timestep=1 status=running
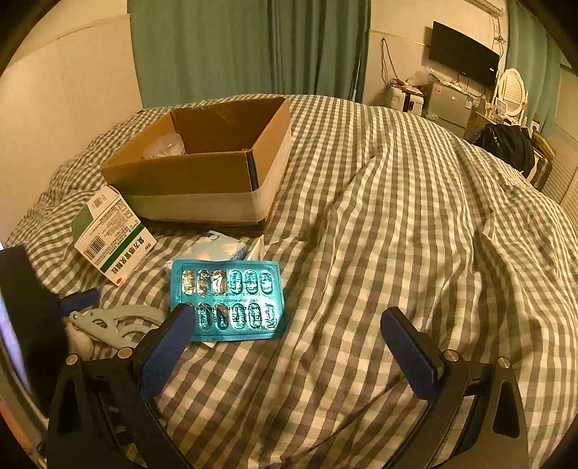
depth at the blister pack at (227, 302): 17.0 cm
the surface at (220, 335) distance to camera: 15.9 cm
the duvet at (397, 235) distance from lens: 23.0 cm
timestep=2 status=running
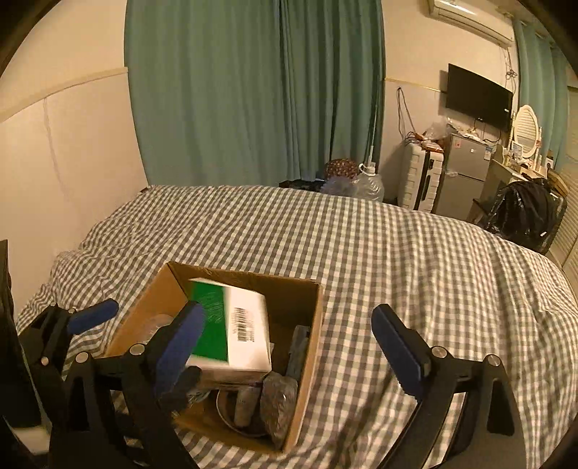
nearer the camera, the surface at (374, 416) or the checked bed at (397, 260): The surface at (374, 416)
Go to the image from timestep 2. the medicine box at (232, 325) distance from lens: 18.7 cm
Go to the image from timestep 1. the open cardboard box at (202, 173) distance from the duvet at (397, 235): 21.4 cm
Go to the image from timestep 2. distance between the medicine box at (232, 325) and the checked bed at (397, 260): 31.6 cm
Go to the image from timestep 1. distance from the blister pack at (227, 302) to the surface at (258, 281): 3.4 cm
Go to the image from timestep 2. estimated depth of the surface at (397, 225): 44.5 cm
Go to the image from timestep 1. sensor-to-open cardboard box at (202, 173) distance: 19.1 cm
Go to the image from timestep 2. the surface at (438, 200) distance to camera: 148.6 cm
